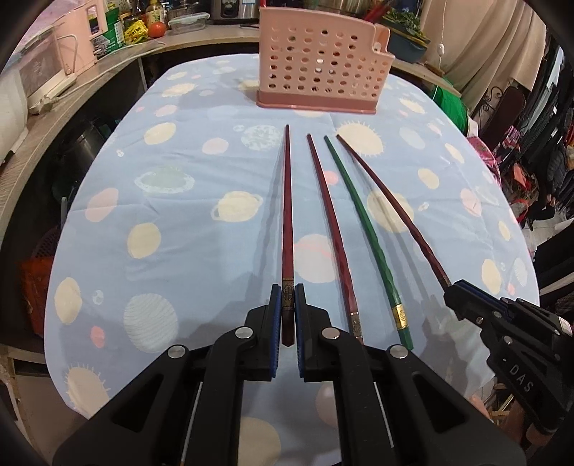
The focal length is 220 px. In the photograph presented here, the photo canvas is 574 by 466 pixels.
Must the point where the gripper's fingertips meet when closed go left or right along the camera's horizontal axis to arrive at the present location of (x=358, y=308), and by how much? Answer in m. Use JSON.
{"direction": "right", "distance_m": 0.053}

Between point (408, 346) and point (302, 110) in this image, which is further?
point (302, 110)

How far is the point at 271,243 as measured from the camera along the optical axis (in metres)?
0.172

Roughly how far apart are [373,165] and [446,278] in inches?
5.83

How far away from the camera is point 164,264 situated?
15.3 centimetres

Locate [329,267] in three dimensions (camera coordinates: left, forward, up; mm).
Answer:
(-32, 167, -27)

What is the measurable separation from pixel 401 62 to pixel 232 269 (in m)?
0.833

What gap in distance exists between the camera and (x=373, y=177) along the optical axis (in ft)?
0.707

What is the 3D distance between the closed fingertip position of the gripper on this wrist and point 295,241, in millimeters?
53

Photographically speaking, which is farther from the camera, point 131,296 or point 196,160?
point 196,160

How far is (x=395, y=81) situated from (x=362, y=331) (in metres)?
0.594

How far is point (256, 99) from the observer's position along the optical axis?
0.276 meters

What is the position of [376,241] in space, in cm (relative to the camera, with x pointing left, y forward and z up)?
(-7.6, 17.9, -0.8)

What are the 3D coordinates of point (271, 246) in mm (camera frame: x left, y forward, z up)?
(13, 171, -11)

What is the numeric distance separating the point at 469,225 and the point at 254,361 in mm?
280

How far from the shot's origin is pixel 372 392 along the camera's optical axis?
4.6cm

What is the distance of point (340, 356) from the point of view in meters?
0.064

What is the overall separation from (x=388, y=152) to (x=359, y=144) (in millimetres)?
40

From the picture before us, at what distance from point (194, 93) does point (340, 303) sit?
36.4 cm

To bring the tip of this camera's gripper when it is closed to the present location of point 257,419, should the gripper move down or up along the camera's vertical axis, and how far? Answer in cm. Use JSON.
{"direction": "down", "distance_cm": 9.0}

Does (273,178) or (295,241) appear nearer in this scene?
(295,241)

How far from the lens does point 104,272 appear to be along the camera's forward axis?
140 millimetres

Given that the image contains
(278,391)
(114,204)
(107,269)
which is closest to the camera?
(278,391)

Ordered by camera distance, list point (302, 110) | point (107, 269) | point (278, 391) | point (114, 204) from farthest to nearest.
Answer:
point (302, 110), point (114, 204), point (107, 269), point (278, 391)

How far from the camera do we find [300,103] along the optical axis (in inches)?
10.54

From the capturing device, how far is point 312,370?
0.209 ft

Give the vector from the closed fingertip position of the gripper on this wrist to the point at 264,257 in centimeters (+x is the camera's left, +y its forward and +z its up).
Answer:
(1.7, 3.6, 1.6)
